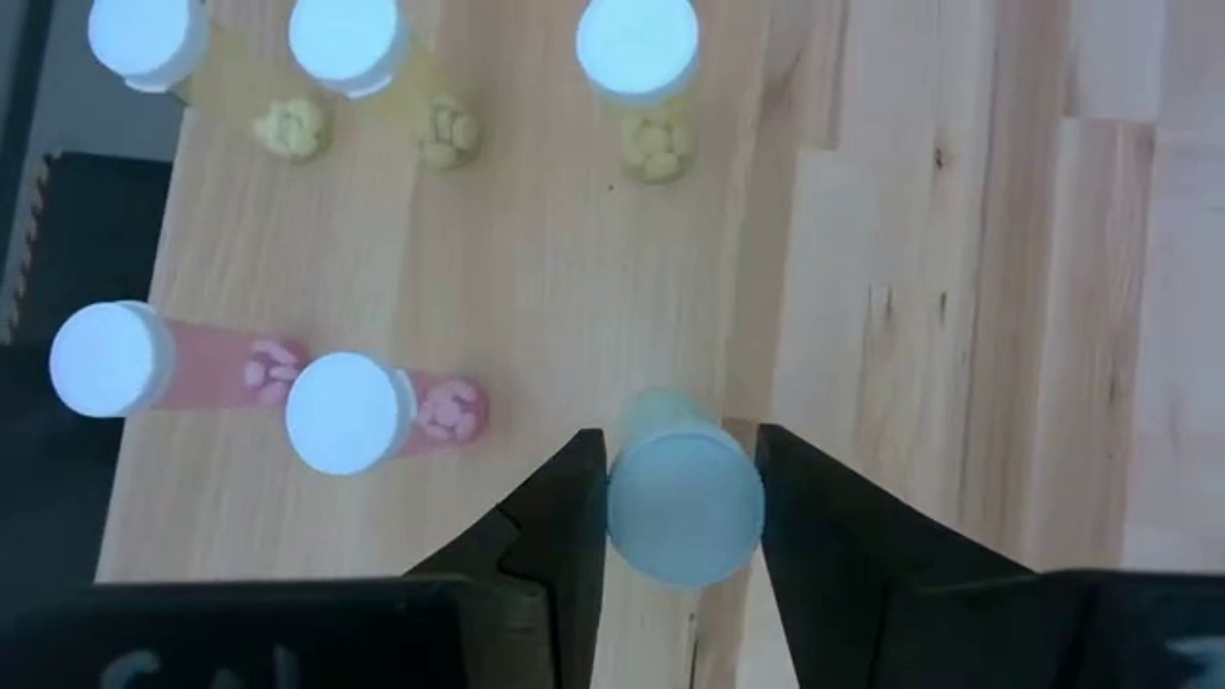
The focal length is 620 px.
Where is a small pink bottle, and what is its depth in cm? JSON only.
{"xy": [138, 362], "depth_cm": 13.8}
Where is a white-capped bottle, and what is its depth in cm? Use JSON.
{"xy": [636, 39], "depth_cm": 13.2}
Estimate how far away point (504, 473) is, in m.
0.188
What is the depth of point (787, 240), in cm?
33.0
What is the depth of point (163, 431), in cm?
20.3
